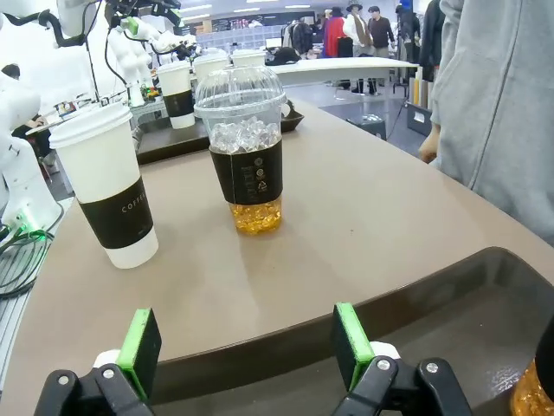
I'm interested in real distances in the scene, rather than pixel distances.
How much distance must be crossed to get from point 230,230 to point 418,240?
0.210 meters

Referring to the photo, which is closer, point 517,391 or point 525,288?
point 517,391

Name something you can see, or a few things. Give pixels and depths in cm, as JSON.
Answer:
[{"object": "upright iced cup", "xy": [247, 147], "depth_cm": 28.7}, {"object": "paper cup", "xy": [108, 185], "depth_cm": 26.3}]

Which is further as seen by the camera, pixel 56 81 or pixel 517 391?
pixel 56 81

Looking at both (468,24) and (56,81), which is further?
(56,81)

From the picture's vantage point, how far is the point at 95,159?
0.799ft

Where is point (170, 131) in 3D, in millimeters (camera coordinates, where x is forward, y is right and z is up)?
(754, -276, 219)

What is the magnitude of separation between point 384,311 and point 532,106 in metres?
0.358

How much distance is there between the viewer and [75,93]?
6.278ft

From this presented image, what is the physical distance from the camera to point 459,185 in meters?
0.397

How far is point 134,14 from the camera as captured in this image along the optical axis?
46.0 cm

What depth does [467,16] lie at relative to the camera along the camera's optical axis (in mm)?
351

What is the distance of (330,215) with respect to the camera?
36.7cm

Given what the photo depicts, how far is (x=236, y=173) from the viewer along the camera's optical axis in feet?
0.979

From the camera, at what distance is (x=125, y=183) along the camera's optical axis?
0.275m

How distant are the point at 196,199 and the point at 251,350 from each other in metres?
0.285

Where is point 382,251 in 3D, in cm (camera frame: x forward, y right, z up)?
(30.0, 10.4, -3.5)

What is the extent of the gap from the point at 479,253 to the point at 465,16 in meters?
0.384
